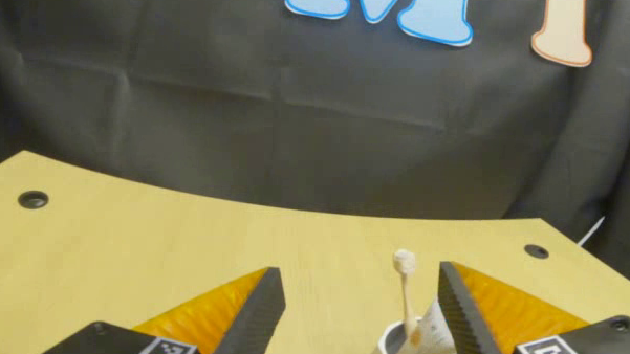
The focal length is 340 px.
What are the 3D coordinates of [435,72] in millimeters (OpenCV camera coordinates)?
(250, -244, 635)

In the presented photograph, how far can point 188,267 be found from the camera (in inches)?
16.24

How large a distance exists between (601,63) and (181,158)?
1.092m

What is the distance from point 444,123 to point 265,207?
1.362 ft

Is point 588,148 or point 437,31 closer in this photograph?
point 437,31

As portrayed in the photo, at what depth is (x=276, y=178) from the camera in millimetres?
677

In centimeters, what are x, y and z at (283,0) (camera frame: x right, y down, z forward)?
(-7.4, -38.8, 57.5)

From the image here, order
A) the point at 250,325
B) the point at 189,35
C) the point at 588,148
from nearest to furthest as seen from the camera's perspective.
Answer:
the point at 250,325, the point at 189,35, the point at 588,148

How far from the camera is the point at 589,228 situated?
796 millimetres

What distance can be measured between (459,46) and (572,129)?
42.7 centimetres

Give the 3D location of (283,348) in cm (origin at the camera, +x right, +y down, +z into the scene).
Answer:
(-4.0, 21.2, 32.1)

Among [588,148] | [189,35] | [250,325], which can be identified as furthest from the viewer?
[588,148]

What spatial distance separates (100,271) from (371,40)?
0.650 m

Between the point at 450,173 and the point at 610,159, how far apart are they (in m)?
0.569

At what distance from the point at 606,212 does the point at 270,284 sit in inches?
44.52

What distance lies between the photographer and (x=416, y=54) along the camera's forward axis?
62.2 cm

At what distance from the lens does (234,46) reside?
1.958ft

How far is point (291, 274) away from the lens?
447 millimetres

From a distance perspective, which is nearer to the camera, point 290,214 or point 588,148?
point 290,214

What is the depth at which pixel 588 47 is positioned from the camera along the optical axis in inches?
23.75

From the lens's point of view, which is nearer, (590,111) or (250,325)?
(250,325)

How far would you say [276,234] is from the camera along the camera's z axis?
1.755 feet

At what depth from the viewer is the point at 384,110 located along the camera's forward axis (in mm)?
654
